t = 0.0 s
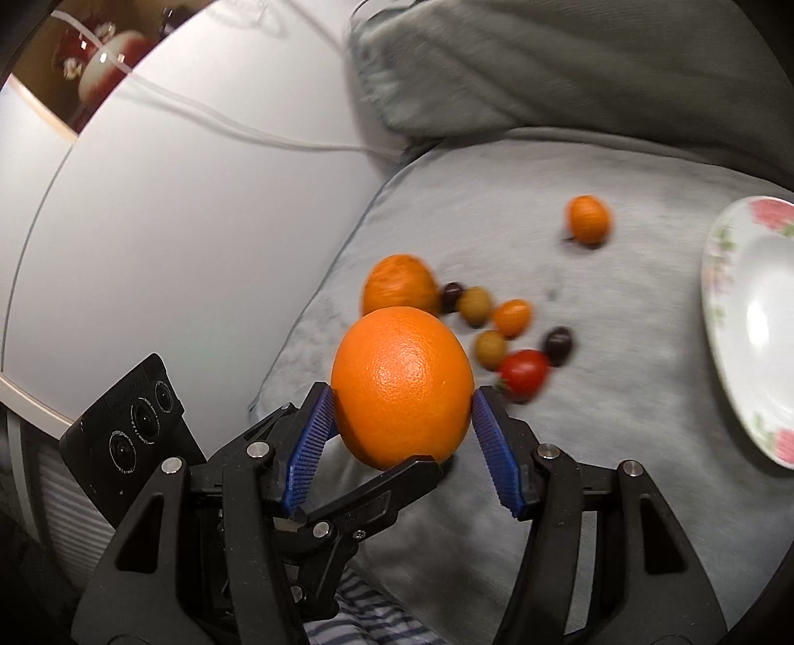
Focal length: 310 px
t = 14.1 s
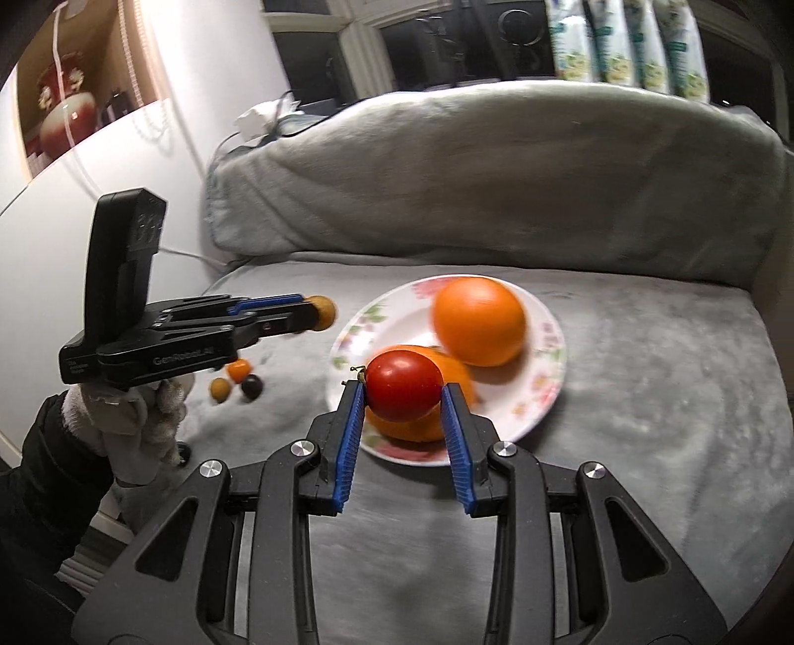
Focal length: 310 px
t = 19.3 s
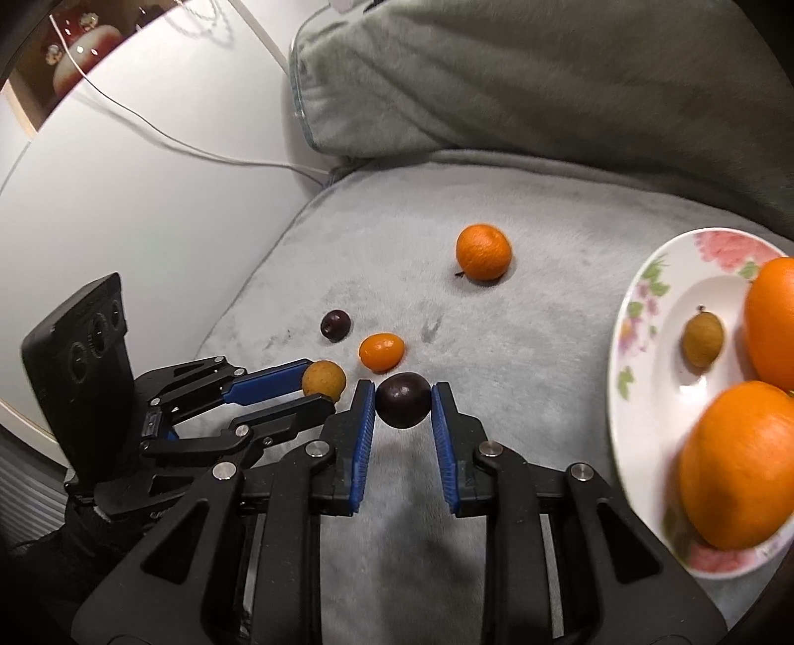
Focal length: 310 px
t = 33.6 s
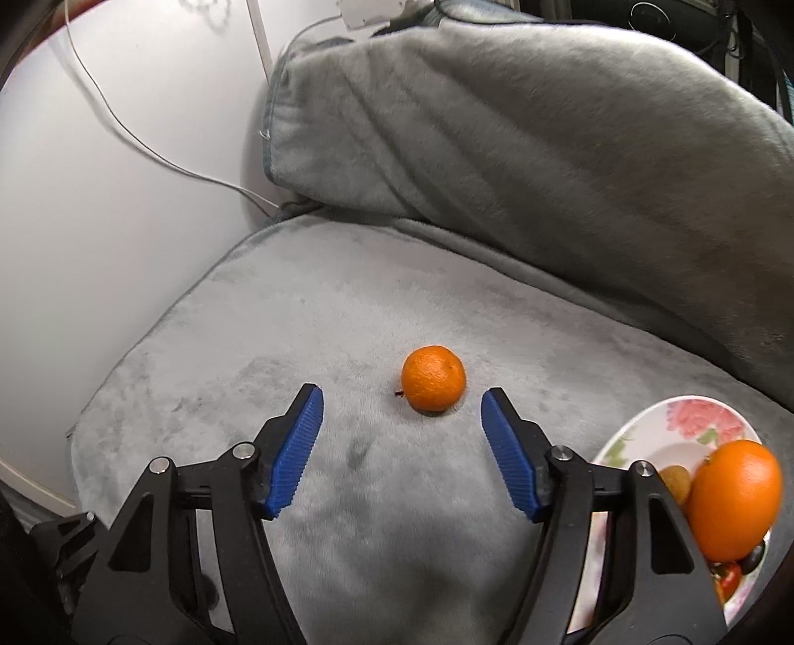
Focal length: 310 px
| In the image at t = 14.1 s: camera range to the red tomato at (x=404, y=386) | 11.2 cm |
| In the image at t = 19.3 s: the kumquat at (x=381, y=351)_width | 2.8 cm |
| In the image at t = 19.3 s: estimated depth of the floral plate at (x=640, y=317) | 11.0 cm |
